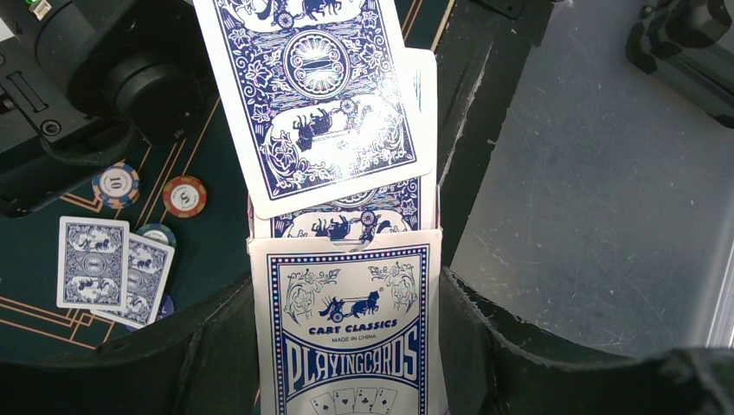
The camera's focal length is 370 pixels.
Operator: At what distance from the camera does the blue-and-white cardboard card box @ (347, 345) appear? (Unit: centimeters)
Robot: approximately 12.4 cm
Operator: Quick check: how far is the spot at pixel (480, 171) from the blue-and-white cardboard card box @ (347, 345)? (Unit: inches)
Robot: approximately 14.4 in
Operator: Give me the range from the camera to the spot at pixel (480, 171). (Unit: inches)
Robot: approximately 17.7 in
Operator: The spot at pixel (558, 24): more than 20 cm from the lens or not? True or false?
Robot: true
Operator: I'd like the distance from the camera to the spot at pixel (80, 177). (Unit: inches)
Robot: approximately 7.9 in
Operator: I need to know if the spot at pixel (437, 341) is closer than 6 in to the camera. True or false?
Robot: true
